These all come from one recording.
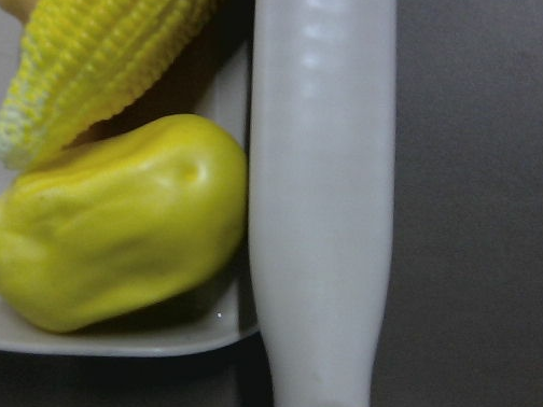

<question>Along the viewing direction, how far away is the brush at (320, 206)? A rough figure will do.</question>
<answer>~12 cm</answer>
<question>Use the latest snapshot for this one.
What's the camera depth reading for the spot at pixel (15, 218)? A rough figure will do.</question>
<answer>~15 cm</answer>
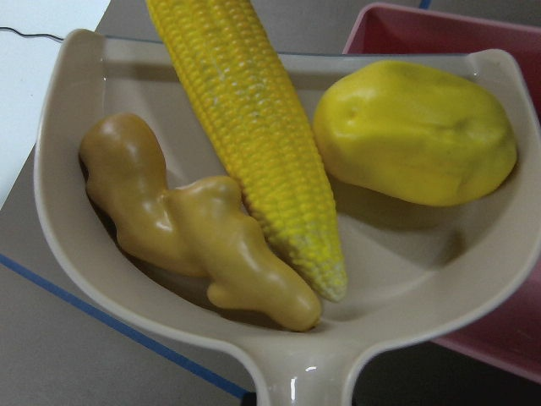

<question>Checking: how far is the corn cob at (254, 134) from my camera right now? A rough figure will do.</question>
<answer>~17 cm</answer>
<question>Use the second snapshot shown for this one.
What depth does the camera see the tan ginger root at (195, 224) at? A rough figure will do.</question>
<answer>~15 cm</answer>
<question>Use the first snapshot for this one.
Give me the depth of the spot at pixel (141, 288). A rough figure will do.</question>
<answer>~15 cm</answer>
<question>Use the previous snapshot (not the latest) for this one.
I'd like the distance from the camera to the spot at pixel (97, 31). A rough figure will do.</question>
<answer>~15 cm</answer>
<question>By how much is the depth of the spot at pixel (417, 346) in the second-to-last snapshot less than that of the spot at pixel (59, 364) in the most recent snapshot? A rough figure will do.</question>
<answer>24 cm</answer>
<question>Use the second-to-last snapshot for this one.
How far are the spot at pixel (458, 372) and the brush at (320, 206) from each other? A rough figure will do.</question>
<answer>~10 cm</answer>
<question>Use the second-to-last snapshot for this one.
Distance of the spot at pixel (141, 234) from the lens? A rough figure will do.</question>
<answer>~14 cm</answer>
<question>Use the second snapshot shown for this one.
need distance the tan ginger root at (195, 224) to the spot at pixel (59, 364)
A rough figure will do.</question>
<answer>~38 cm</answer>
